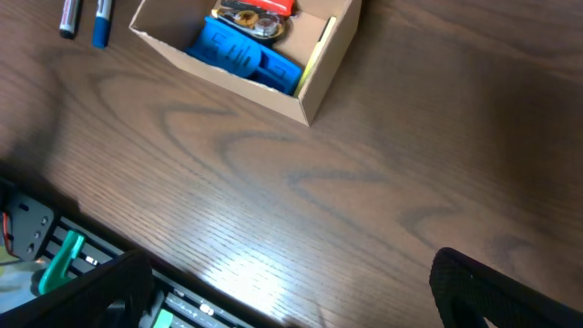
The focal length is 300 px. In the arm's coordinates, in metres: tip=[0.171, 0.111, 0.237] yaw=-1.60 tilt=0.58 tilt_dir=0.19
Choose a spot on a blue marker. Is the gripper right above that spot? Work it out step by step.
Blue marker: pixel (100, 45)
Spot straight below the gripper: (320, 222)
Error right in the image ≈ -0.293 m
Error up in the image ≈ 0.230 m
Image right, in the arm's axes = (cos(yaw), sin(yaw)) = (cos(-1.60), sin(-1.60)) = (-0.029, -1.000)
Image up, in the arm's axes = (-sin(yaw), cos(yaw)) = (1.000, -0.029)
Move = error right · image right + error up · image up = -0.293 · (-0.029, -1.000) + 0.230 · (1.000, -0.029) = (0.238, 0.286) m
New position = tip + move = (0.171, 0.111) + (0.238, 0.286) = (0.409, 0.397) m
Length of the move = √(0.238² + 0.286²) = 0.372 m
Lined up (within 0.02 m)? 0.372 ≥ 0.02, so no
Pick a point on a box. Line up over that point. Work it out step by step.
Box: pixel (167, 23)
Spot straight below the gripper: (320, 222)
Error right in the image ≈ -0.169 m
Error up in the image ≈ 0.222 m
Image right, in the arm's axes = (cos(yaw), sin(yaw)) = (cos(-1.60), sin(-1.60)) = (-0.029, -1.000)
Image up, in the arm's axes = (-sin(yaw), cos(yaw)) = (1.000, -0.029)
Move = error right · image right + error up · image up = -0.169 · (-0.029, -1.000) + 0.222 · (1.000, -0.029) = (0.227, 0.163) m
New position = tip + move = (0.171, 0.111) + (0.227, 0.163) = (0.398, 0.274) m
Length of the move = √(0.227² + 0.163²) = 0.279 m
Lined up already (within 0.02 m)? 0.279 ≥ 0.02, so no
